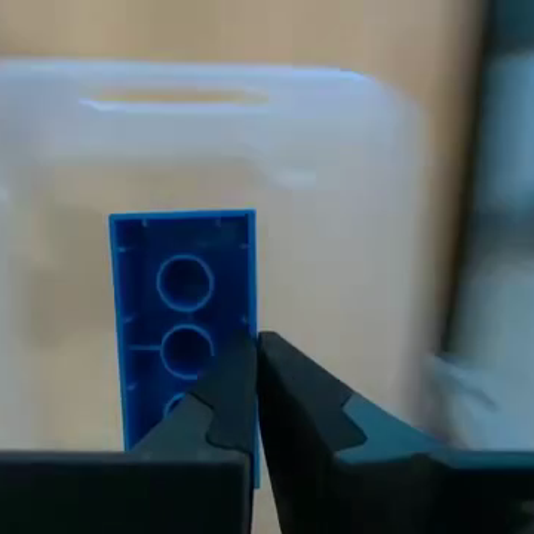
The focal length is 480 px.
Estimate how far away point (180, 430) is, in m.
0.062
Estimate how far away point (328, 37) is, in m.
0.228
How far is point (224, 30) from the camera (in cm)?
21.3
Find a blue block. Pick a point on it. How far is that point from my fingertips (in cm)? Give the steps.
Where the fingertips would meet: at (246, 355), depth ≈ 11.0 cm
Blue block: at (184, 321), depth ≈ 11.8 cm
Forward = object depth − fingertip depth = 11.8 − 11.0 = 0.8 cm
Right of the fingertips ≈ -1.4 cm
Down from the fingertips ≈ -0.7 cm
Distance = √(forward² + right² + down²) = √(0.8² + (-1.4)² + (-0.7)²) = 1.8 cm
